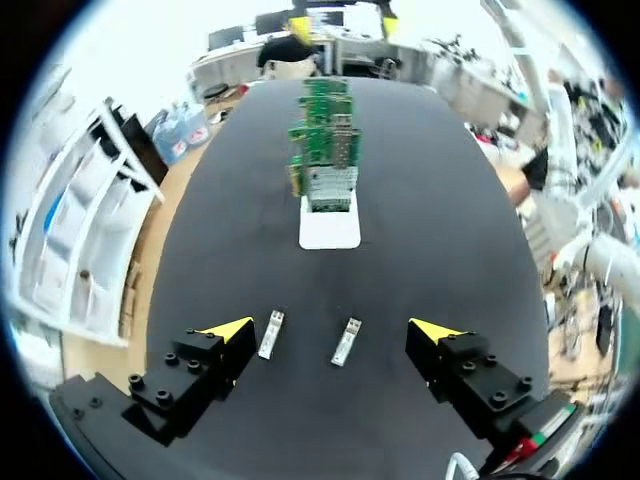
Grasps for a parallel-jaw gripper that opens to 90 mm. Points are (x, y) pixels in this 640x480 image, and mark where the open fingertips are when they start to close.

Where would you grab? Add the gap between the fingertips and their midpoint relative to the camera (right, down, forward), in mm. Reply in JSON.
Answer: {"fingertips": [[331, 336], [361, 348]], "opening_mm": 37, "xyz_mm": [19, 112, 222]}

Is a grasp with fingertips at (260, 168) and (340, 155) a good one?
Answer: No

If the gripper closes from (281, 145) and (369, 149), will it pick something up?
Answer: Yes

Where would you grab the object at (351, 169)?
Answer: [[281, 147], [368, 146]]

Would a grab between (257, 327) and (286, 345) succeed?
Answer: Yes

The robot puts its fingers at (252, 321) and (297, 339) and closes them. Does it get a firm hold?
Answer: Yes

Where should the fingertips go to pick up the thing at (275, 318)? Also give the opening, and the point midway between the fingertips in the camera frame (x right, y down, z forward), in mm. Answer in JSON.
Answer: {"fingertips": [[258, 329], [286, 341]], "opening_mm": 36, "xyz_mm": [-68, 106, 224]}

